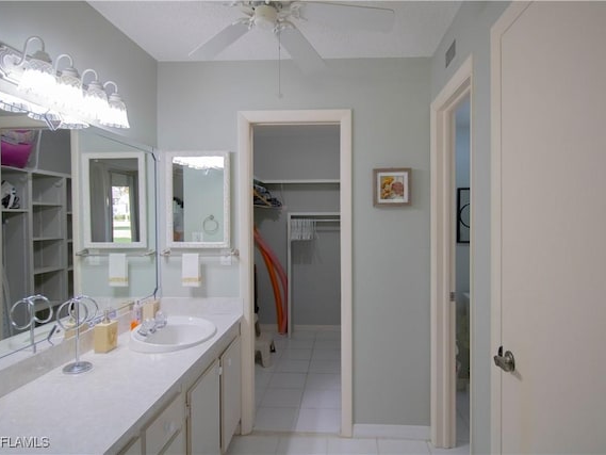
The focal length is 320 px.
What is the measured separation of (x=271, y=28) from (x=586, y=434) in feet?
5.80

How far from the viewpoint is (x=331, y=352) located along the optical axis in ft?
11.9

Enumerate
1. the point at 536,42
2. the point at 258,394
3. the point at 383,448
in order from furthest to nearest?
the point at 258,394 → the point at 383,448 → the point at 536,42

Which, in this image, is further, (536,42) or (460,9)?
(460,9)

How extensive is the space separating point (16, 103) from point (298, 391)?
2677 mm

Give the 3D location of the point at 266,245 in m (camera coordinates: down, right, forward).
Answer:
(0.23, -0.45, 4.07)

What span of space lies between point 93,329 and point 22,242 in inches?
22.6

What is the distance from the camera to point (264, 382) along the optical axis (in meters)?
3.02

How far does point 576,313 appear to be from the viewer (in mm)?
828

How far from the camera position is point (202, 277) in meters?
2.29

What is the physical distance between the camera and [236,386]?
85.5 inches

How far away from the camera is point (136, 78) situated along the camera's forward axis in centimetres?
210

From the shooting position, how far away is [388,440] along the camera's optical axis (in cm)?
217

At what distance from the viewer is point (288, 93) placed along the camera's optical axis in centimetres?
222

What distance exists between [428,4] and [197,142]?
5.34ft

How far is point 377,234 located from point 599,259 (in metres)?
1.45

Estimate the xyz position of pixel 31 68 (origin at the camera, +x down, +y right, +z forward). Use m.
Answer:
(-0.64, -1.10, 1.35)

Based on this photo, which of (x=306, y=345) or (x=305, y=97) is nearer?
(x=305, y=97)

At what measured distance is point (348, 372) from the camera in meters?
2.22

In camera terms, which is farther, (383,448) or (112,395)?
(383,448)

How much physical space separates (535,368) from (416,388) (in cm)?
139

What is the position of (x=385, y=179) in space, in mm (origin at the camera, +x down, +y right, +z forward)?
(-324, 556, 2150)

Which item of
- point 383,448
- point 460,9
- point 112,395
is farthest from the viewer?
point 383,448
